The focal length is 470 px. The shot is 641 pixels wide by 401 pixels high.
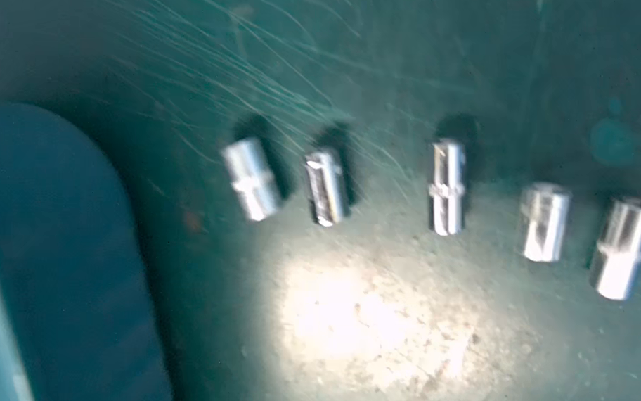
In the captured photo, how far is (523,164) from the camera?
0.449 feet

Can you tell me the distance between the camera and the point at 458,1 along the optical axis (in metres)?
0.134

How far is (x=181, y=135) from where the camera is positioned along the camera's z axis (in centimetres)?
17.0

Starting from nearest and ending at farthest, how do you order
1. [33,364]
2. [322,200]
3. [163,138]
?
[33,364]
[322,200]
[163,138]

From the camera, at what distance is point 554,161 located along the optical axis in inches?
5.27

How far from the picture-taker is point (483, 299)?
5.85 inches

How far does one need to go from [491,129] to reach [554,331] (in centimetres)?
6.4

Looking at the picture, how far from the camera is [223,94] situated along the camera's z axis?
0.162m

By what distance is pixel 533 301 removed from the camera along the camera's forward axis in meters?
0.144

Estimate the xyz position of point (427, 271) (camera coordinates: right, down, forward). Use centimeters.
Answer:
(3.6, 2.2, 15.2)

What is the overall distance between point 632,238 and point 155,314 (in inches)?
6.53

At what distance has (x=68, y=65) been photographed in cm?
17.8

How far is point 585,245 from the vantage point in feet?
0.446

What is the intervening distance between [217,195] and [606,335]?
0.135 metres

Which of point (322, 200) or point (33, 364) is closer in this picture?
point (33, 364)

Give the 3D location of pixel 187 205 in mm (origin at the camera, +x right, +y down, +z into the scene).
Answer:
(-46, 2, 175)

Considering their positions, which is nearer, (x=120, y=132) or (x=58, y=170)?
(x=58, y=170)

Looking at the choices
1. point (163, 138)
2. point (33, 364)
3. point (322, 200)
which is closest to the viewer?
point (33, 364)

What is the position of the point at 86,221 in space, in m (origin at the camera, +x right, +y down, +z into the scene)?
(-0.067, 0.006, 0.146)

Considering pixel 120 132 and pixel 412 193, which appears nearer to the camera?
pixel 412 193

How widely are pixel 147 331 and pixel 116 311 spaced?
0.019m

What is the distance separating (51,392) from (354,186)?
0.097 m

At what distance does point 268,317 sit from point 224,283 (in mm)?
20
